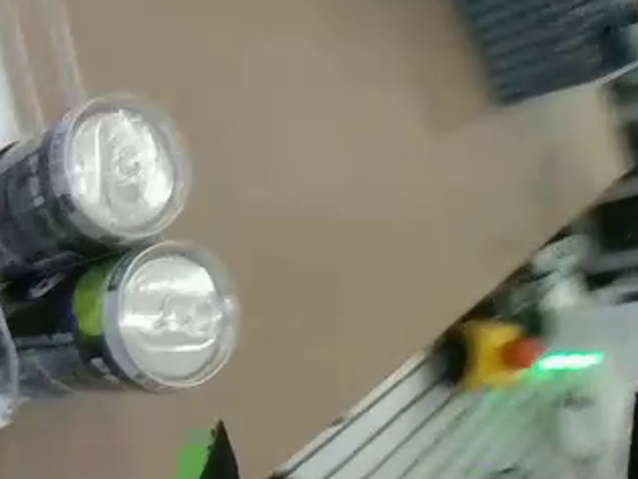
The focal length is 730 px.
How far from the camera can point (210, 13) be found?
510mm

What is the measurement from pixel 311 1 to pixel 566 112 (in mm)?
490

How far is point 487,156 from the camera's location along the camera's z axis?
76.0cm

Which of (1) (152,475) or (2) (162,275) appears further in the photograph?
(1) (152,475)

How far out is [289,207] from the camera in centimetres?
53.3

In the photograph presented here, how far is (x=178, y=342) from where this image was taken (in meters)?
0.268

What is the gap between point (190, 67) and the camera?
1.605 ft

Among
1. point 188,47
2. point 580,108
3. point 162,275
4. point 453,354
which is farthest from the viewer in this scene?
point 580,108

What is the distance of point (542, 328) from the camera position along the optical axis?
98.8 cm

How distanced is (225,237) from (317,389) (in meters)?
0.128

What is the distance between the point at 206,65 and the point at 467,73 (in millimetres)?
360

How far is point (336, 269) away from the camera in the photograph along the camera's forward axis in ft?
1.823

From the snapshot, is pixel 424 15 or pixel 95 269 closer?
pixel 95 269

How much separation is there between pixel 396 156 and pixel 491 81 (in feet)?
0.746

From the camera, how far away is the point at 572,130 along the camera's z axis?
0.948m

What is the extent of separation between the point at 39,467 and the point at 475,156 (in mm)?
533

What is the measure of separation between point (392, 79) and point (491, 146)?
0.169m

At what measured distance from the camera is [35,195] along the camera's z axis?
0.848 feet

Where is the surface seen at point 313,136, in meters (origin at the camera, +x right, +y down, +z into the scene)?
(-0.005, -0.080, 0.567)

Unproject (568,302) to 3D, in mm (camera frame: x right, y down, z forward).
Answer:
(382, 100, 1085)

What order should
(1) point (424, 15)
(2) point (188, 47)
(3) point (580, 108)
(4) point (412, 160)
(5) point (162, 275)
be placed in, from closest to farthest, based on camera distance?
1. (5) point (162, 275)
2. (2) point (188, 47)
3. (4) point (412, 160)
4. (1) point (424, 15)
5. (3) point (580, 108)

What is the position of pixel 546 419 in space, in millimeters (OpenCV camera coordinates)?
(316, 258, 984)

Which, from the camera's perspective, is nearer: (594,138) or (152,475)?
(152,475)
